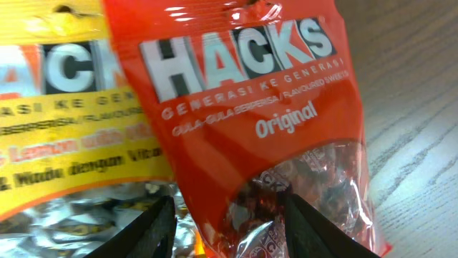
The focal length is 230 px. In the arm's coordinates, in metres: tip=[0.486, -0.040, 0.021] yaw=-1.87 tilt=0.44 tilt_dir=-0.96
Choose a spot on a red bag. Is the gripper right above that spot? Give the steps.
Red bag: pixel (240, 74)
Spot straight below the gripper: (226, 213)
Gap right in the image ~ 0.005 m
Gap up in the image ~ 0.055 m
Image right, in the arm's axes = (cos(yaw), sin(yaw)) = (cos(-1.87), sin(-1.87)) = (-0.295, -0.956)
Image up, in the arm's axes = (-sin(yaw), cos(yaw)) = (0.956, -0.295)
Move = gap right * image right + gap up * image up = 0.005 * (-0.295, -0.956) + 0.055 * (0.956, -0.295) = (0.051, -0.021) m
New position = tip + move = (0.486, -0.040) + (0.051, -0.021) = (0.537, -0.061) m
Length of the move = sqrt(0.051**2 + (-0.021)**2) = 0.055 m
Lined up (within 0.02 m)? 0.055 >= 0.02, so no
